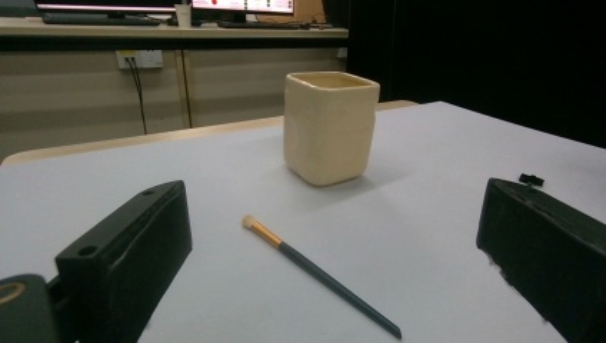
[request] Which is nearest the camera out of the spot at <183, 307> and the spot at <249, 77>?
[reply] The spot at <183, 307>
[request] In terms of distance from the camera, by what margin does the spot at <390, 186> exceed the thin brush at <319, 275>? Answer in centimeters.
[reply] 12.8cm
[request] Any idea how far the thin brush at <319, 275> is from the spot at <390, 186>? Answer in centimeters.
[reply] 16.7cm
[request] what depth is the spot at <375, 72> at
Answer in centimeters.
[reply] 152.2cm
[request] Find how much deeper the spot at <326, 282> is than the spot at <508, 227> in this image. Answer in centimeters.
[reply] 14.3cm
